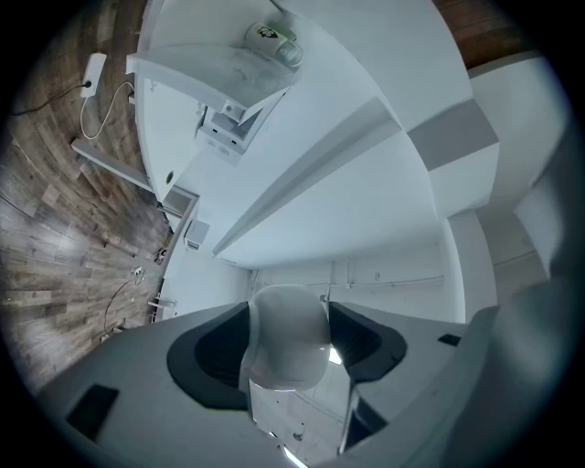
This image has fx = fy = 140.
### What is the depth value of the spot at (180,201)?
1.54m.

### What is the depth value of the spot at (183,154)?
0.46m.

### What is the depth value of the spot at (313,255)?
2.27m.

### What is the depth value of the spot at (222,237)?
2.58m.

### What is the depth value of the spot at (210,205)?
1.56m.

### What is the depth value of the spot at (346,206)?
1.01m.

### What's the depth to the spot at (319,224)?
1.33m.

